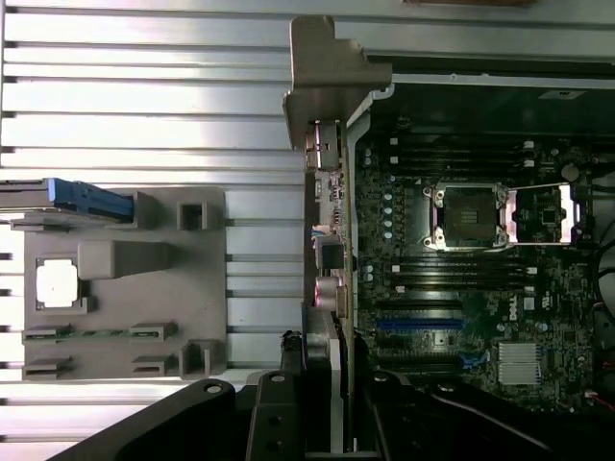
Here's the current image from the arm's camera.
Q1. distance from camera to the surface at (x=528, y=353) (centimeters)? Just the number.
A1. 40.6

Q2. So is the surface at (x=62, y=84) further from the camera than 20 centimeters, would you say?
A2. Yes

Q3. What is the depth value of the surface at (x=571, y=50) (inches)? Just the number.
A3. 17.6

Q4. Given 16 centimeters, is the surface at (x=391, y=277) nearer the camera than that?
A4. No

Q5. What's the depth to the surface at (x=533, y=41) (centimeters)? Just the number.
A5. 44.5

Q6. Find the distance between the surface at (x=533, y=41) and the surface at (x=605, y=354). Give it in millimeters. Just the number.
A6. 369

